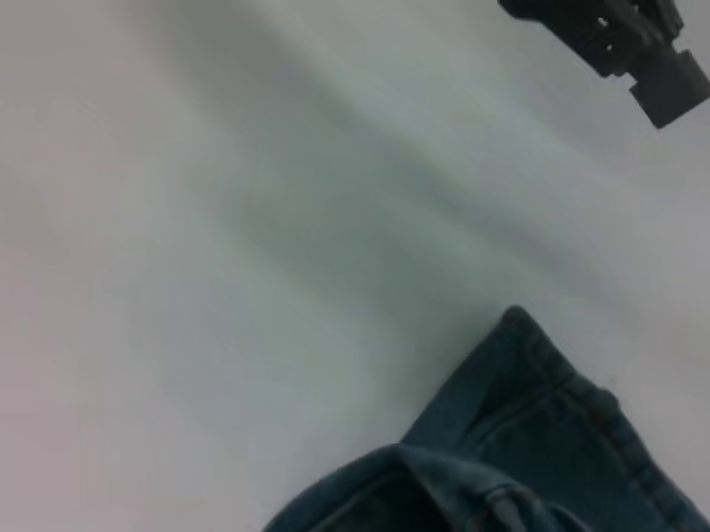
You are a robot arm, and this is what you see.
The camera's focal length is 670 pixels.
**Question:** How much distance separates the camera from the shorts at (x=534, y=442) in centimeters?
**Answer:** about 29.2 cm

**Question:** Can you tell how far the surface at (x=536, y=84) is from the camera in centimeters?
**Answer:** about 39.1 cm

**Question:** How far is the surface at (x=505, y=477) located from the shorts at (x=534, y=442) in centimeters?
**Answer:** about 2.5 cm

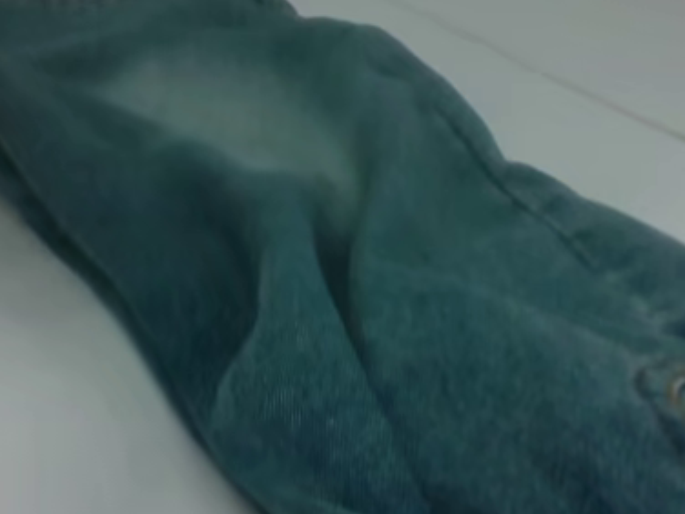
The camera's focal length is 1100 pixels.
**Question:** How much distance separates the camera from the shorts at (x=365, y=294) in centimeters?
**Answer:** about 32.6 cm

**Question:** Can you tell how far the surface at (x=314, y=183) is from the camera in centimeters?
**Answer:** about 38.9 cm

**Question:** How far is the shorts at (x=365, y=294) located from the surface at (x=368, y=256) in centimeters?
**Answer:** about 2.4 cm

